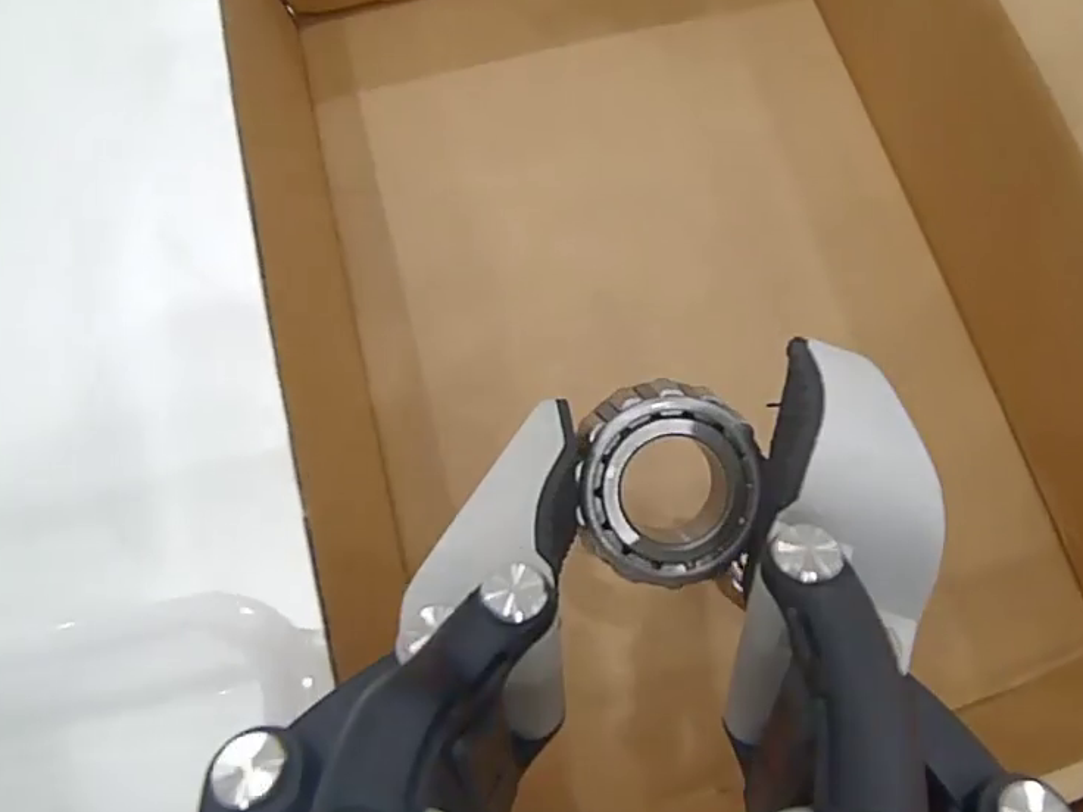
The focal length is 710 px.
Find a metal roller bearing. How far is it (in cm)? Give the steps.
Pixel: (637, 417)
Opposite edges: (670, 381), (670, 586)
Span in pixels = 586 − 381 = 205 px
Real span ≈ 3.6 cm
Depth = focal length × real span / span in pixels = 710 × 3.6 / 205 = 12.5 cm
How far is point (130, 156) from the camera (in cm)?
25.6
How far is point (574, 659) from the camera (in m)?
0.208
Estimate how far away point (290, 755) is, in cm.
7.3
